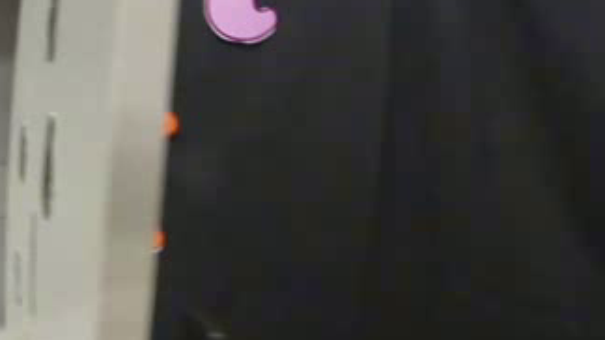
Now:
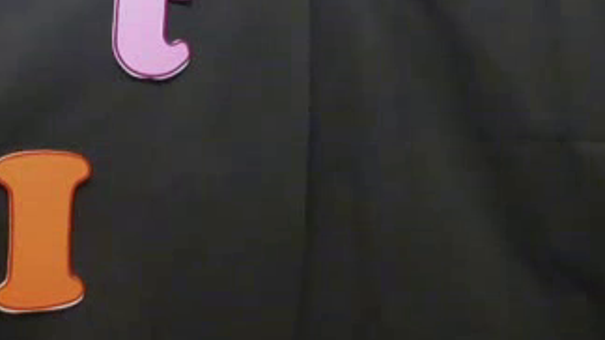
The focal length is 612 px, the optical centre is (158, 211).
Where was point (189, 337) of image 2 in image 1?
[260, 295]
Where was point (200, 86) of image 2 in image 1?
[286, 53]
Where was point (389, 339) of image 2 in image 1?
[451, 308]
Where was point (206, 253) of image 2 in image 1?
[283, 214]
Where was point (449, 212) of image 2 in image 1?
[516, 187]
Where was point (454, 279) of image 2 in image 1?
[518, 252]
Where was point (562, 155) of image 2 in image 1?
out of view
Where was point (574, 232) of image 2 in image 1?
out of view
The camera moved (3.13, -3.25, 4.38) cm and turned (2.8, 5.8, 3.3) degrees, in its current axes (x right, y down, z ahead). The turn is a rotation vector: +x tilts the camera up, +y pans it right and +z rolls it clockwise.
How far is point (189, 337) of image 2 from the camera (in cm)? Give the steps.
Same point in image 1: (260, 295)
Lens distortion: too large to triangulate
Depth by eye: about 106.0 cm
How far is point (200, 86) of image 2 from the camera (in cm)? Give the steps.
Same point in image 1: (286, 53)
Lens distortion: too large to triangulate
Depth by eye: about 101.4 cm
